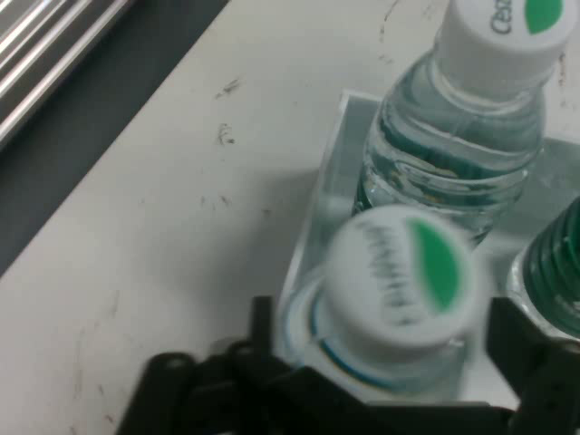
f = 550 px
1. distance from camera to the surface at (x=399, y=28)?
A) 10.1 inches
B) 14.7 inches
B
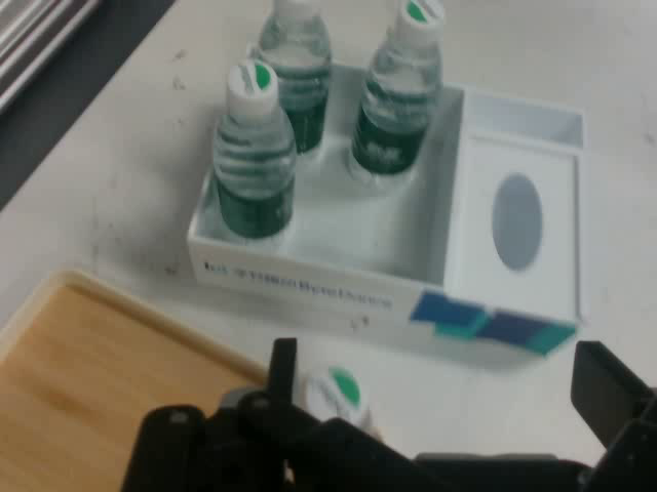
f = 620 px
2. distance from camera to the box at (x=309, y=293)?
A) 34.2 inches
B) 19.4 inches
B
